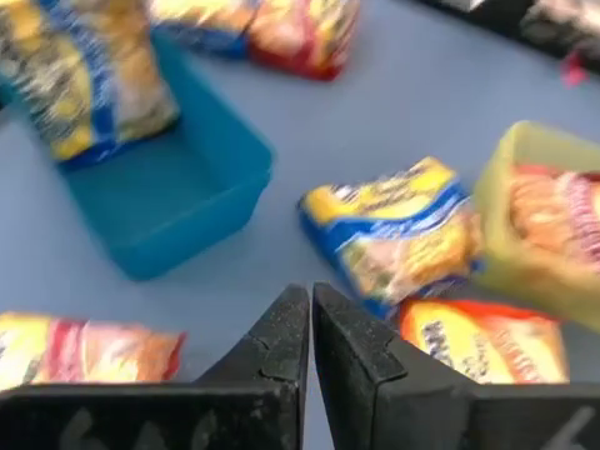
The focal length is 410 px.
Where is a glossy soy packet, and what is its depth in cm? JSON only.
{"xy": [76, 73], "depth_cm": 28.4}
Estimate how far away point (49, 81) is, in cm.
27.7
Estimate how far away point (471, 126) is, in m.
0.411
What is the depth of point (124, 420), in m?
0.035
